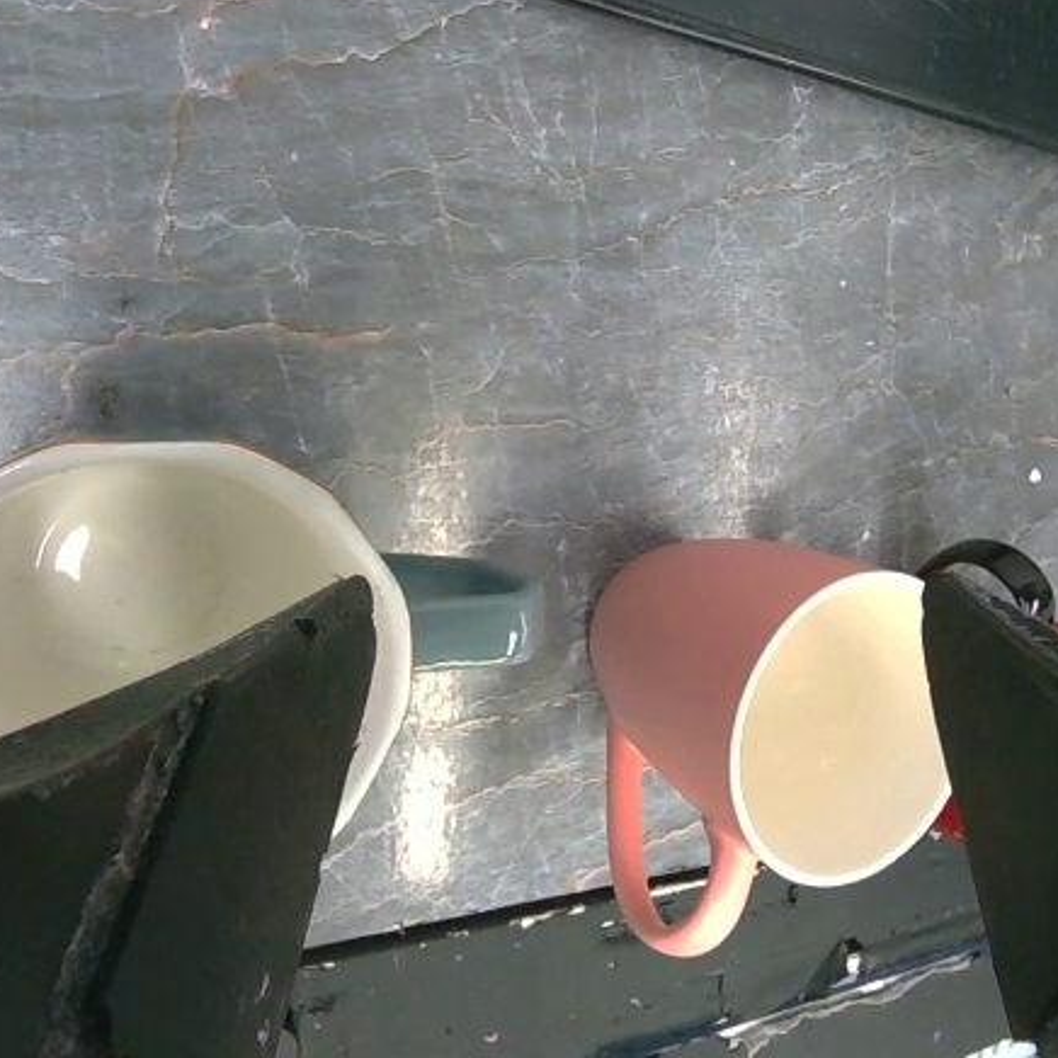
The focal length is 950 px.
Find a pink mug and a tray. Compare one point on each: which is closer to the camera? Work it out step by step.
Pink mug: at (758, 663), depth ≈ 22.2 cm
Tray: at (1049, 20), depth ≈ 39.0 cm
Comparison: 22.2 < 39.0
Answer: pink mug
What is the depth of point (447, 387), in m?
0.283
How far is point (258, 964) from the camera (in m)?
0.107
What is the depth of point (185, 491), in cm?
23.3
